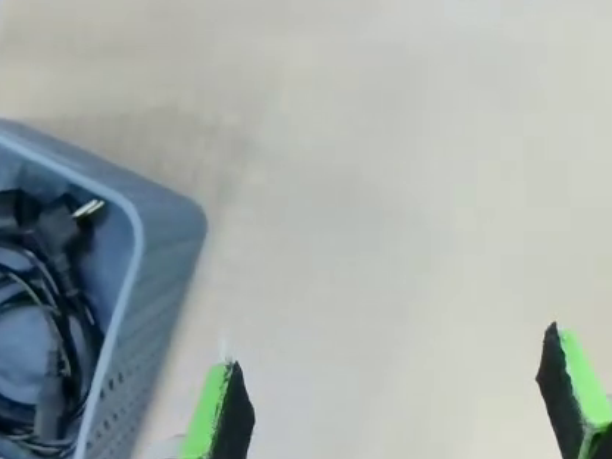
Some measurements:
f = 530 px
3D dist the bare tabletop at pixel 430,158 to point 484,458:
21.6 cm
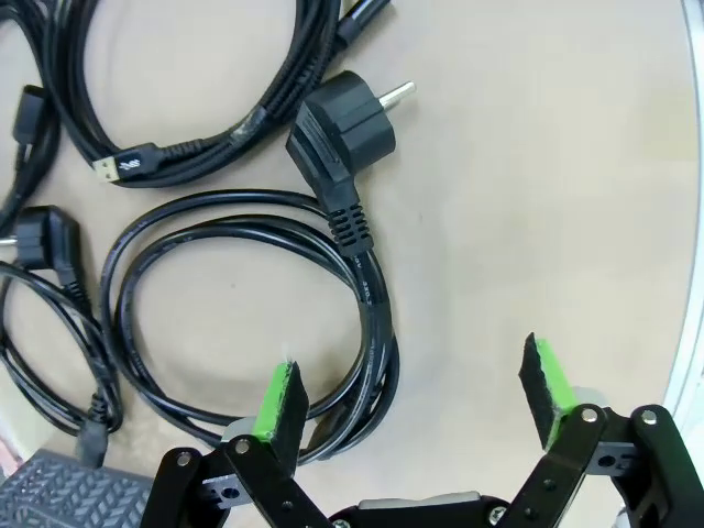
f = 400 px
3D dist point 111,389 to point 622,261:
30.1 cm
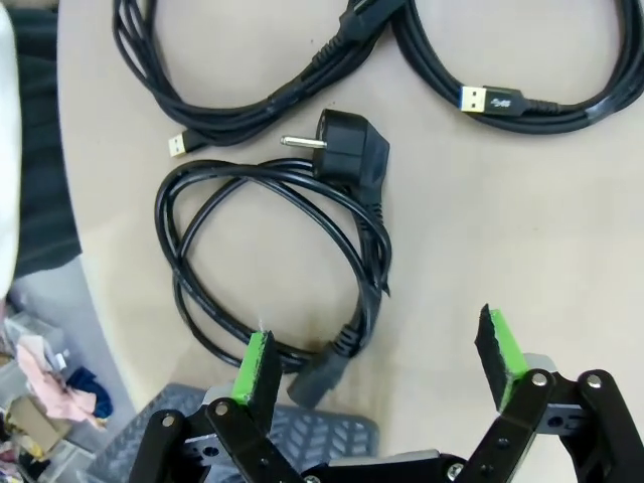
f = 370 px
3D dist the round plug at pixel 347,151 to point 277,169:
3.9 cm
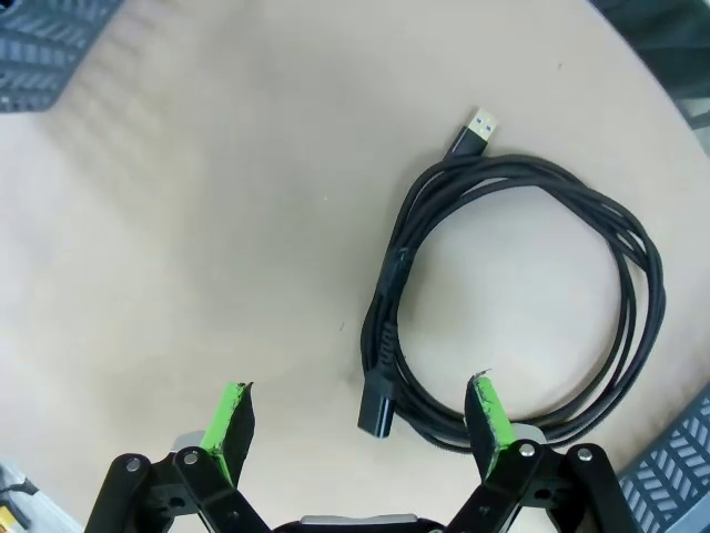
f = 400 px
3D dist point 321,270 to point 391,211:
4.5 cm
